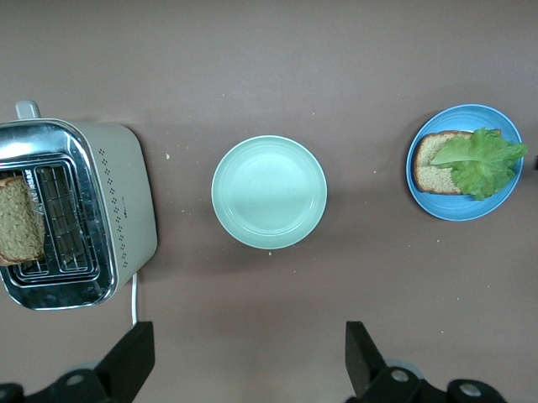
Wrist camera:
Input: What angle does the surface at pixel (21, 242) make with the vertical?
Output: Roughly 14 deg.
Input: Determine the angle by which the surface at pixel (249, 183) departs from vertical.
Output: Roughly 88 deg.
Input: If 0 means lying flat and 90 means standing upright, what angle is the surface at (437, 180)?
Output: Roughly 3 deg.
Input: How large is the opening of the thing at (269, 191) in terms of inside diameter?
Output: Roughly 18.5 cm.
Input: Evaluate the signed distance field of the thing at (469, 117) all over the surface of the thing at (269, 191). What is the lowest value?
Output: Roughly 14.0 cm.
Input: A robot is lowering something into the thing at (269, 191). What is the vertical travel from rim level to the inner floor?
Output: Roughly 1.5 cm.
